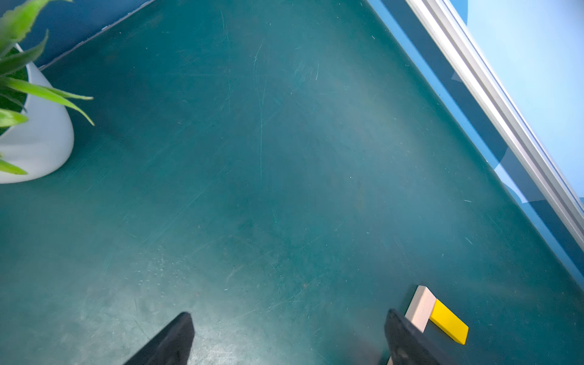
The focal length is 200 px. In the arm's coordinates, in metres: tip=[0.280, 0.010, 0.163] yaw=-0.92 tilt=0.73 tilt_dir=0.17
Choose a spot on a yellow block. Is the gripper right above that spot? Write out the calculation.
Yellow block: pixel (443, 317)
Where the gripper would land: (238, 258)
Offset right in the picture ≈ 0.314 m
Offset up in the picture ≈ -0.098 m
Picture right, in the arm's axes = (cos(yaw), sin(yaw)) = (cos(-0.92), sin(-0.92)) = (0.606, -0.796)
Picture up, in the arm's axes = (-sin(yaw), cos(yaw)) = (0.796, 0.606)
Move = offset right × picture right + offset up × picture up = 0.314 × (0.606, -0.796) + (-0.098) × (0.796, 0.606) = (0.112, -0.309) m
New position = tip + move = (0.280, 0.010) + (0.112, -0.309) = (0.392, -0.299) m
Length of the move = √(0.112² + (-0.309)²) = 0.329 m
Lined up (within 0.02 m)? 0.329 ≥ 0.02, so no
